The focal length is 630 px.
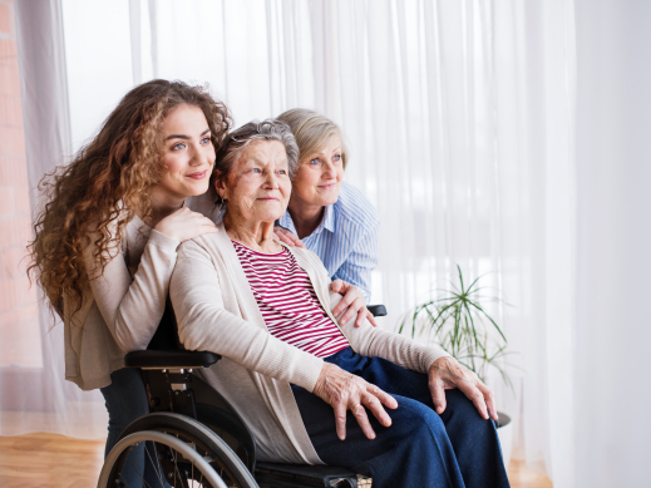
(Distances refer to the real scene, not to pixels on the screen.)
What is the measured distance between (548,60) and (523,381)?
1.36 meters

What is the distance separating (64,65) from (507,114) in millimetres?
2161

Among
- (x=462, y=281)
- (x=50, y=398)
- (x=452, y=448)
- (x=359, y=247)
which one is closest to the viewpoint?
(x=452, y=448)

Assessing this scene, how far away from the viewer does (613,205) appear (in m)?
2.42

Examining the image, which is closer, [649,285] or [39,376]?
[649,285]

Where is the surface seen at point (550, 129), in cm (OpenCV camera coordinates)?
(92, -47, 258)

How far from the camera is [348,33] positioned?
2.78m

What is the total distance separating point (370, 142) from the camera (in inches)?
111

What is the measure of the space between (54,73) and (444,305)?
2235 mm

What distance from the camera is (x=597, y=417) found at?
251 cm

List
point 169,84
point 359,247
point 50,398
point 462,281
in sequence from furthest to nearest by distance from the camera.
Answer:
1. point 50,398
2. point 462,281
3. point 359,247
4. point 169,84

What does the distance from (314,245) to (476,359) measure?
3.97 feet

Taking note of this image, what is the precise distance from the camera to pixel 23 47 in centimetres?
319

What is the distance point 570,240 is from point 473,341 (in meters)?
0.59

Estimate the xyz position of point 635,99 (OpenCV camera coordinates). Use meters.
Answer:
(1.17, -0.54, 2.36)

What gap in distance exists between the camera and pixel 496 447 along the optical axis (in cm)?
146

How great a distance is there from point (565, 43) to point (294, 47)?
1.16m

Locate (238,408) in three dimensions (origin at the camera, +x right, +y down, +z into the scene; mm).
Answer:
(-208, 396, 1518)

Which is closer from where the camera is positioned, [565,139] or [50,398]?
[565,139]

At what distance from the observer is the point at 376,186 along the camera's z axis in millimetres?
2813

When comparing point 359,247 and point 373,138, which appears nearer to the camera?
point 359,247

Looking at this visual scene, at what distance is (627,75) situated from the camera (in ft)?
7.77

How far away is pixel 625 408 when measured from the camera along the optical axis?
2.45 m
